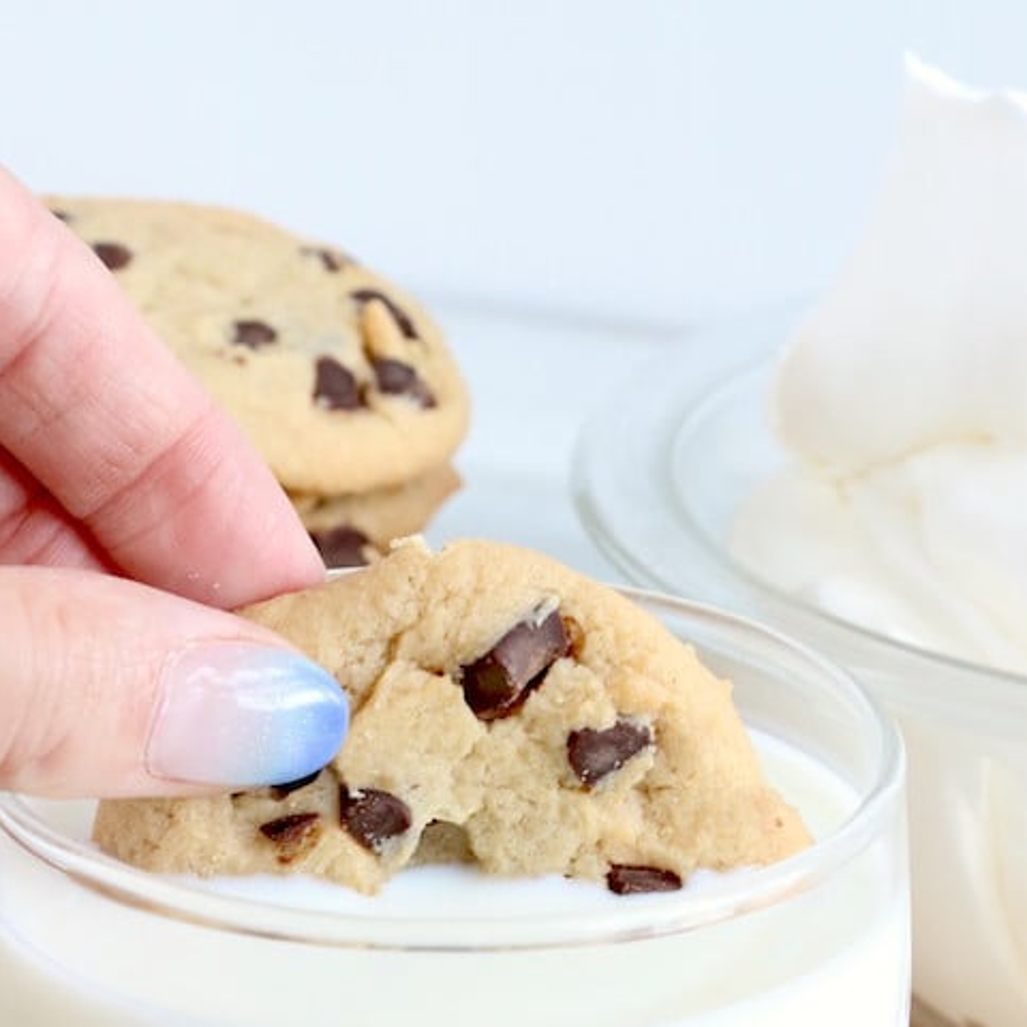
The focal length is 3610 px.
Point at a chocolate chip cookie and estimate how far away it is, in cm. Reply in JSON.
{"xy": [488, 743], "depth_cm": 31.6}
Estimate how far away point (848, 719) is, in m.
0.339
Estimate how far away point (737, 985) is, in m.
0.301
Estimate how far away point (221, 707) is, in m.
0.303
